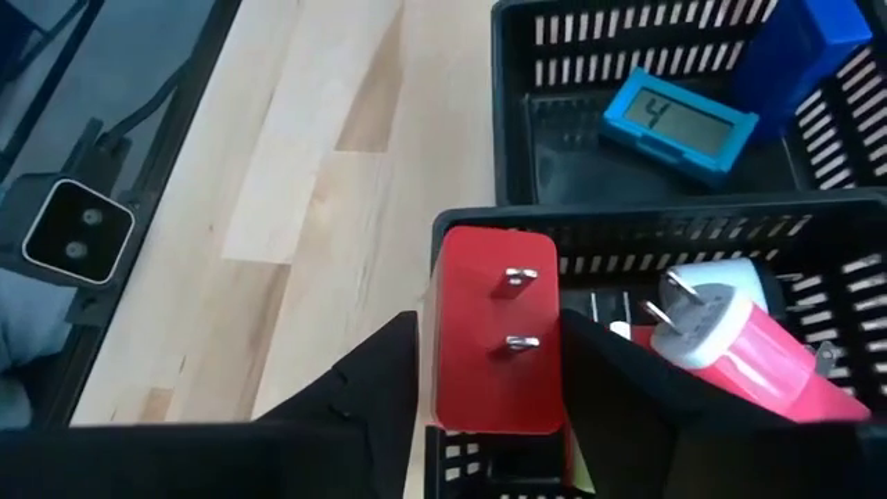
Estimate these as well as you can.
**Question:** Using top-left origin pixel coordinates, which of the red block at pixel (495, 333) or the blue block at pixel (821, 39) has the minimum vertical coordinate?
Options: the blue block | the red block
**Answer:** the blue block

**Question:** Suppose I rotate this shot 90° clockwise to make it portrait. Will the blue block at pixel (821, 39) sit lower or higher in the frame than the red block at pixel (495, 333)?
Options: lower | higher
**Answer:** lower

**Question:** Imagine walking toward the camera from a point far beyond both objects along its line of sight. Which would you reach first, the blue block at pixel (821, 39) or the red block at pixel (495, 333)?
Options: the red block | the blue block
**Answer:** the blue block

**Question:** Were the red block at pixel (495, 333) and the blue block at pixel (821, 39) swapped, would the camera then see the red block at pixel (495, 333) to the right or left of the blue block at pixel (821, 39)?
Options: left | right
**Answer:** right

